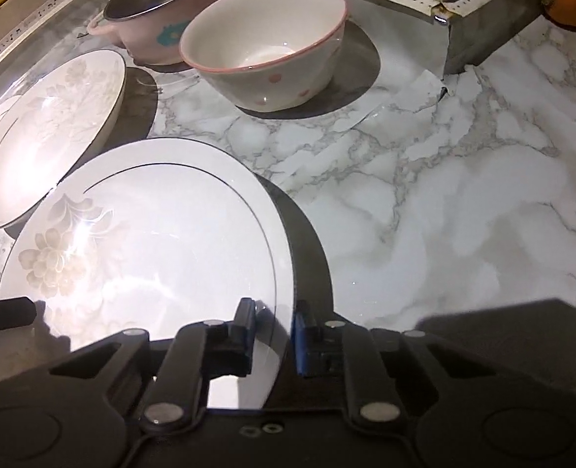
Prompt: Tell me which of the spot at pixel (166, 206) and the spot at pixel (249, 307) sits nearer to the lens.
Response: spot at pixel (249, 307)

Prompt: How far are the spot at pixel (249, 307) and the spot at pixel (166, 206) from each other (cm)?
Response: 10.6

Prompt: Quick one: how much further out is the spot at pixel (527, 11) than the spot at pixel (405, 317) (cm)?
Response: 5.7

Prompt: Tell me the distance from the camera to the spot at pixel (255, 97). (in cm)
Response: 22.0

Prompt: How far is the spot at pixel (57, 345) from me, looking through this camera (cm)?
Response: 18.5

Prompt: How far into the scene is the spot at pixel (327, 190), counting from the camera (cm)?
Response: 21.4

